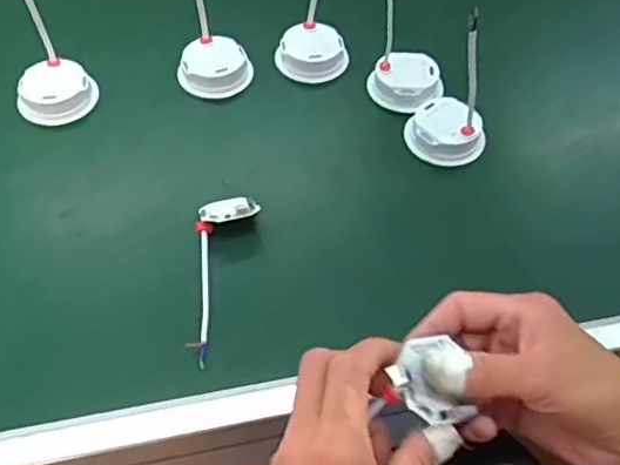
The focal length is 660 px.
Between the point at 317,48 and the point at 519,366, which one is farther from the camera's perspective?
the point at 317,48

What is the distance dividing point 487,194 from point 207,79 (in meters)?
0.45

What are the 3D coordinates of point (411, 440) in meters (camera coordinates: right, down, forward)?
(0.052, 0.108, 0.336)

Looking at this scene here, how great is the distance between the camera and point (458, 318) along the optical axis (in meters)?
0.37

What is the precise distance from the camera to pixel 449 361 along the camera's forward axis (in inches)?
13.83

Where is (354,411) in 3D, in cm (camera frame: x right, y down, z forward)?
(2.1, 8.3, 30.4)

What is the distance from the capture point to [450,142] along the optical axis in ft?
1.88

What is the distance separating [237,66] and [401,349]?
36.9cm

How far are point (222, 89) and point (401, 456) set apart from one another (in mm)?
405

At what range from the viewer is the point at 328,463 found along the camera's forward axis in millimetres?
294

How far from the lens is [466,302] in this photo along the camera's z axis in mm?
370

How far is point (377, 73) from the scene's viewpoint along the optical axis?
24.48 inches

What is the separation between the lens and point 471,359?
1.144 ft

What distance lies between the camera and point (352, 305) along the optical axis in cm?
85.6

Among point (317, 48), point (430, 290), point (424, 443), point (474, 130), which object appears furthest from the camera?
point (430, 290)

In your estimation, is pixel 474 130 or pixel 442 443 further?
pixel 474 130

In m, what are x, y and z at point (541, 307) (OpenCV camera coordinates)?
(0.129, 0.041, 0.362)

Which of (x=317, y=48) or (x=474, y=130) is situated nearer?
(x=474, y=130)

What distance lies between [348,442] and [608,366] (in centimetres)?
14.6

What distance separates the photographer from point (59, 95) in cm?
59.7

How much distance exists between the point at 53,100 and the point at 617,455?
523 millimetres

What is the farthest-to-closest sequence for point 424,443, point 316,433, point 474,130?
point 474,130 → point 424,443 → point 316,433
